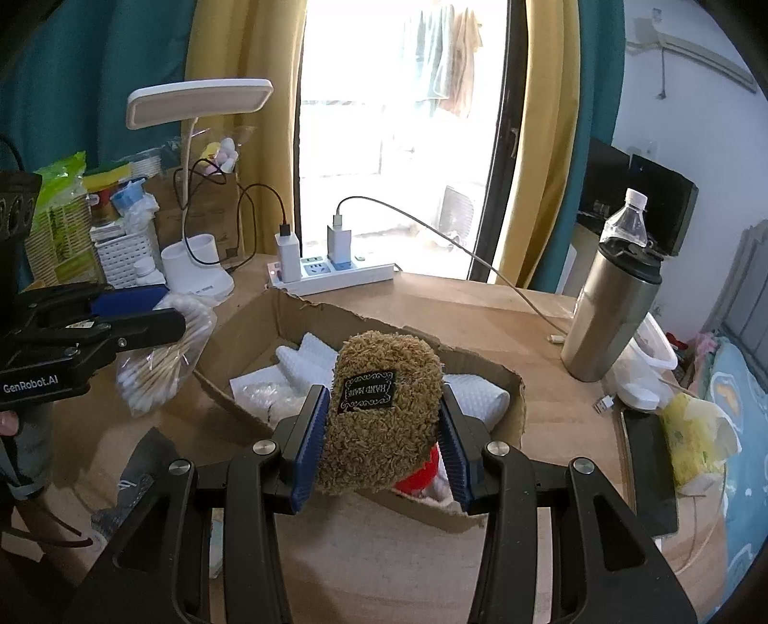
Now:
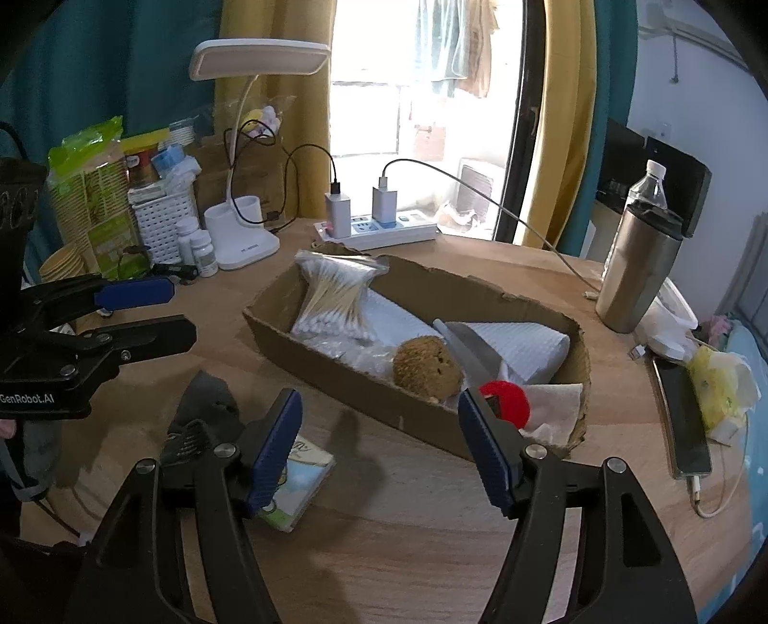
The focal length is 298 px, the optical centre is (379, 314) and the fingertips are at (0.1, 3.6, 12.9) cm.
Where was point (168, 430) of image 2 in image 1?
[121, 480]
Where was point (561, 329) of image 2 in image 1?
[501, 383]
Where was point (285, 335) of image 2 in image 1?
[221, 392]
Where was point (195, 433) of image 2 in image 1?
[146, 484]
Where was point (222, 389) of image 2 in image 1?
[169, 446]
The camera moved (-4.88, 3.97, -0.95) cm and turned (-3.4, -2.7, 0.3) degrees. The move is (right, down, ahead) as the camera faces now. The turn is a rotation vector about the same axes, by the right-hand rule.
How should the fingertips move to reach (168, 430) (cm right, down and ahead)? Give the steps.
Match in image 1: (121, 480)
Lens distortion: too large to triangulate
Depth ≈ 17.5 cm
Right of the camera ≈ -16.5 cm
Down from the camera ≈ 9.1 cm
From the fingertips = (right, down, depth) - fingertips = (-16.5, 9.1, 17.5) - (0.1, 3.6, 12.9) = (-16.6, 5.5, 4.6) cm
If I closed now, would that point be between the fingertips? no
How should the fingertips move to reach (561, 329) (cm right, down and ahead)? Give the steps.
Match in image 1: (501, 383)
Lens distortion: too large to triangulate
Depth ≈ 22.2 cm
Right of the camera ≈ 15.8 cm
Down from the camera ≈ 1.3 cm
From the fingertips = (right, down, depth) - fingertips = (15.8, 1.3, 22.2) - (0.1, 3.6, 12.9) = (15.7, -2.3, 9.3) cm
If I closed now, would that point be between the fingertips? no
